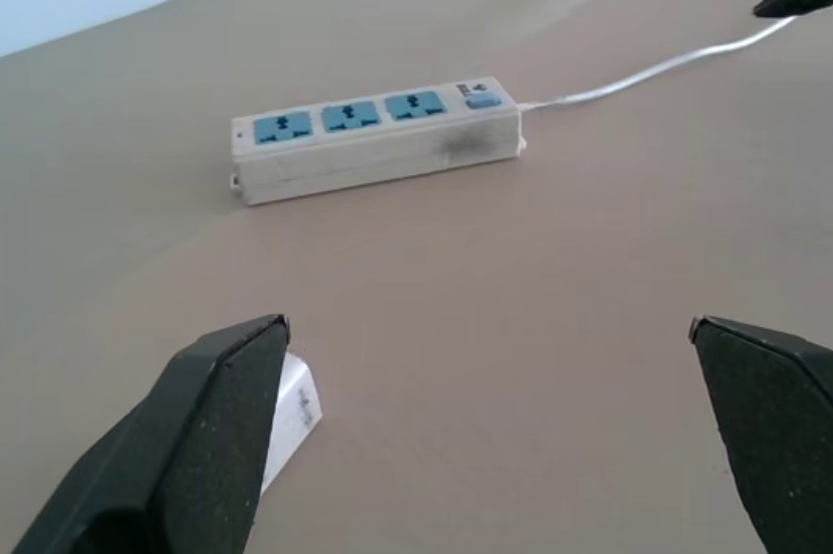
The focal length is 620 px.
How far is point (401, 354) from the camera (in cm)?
27.8
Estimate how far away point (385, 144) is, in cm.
36.3
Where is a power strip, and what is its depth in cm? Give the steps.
Position in the image: (302, 151)
Endpoints: (233, 163), (520, 111)
Apparent size = √((520 - 233)² + (163 - 111)²) = 292 px
Physical size ≈ 17.0 cm
Distance = focal length · physical size / apparent size = 620 · 17.0 / 292 = 36.1 cm
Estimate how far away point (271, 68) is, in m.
0.506
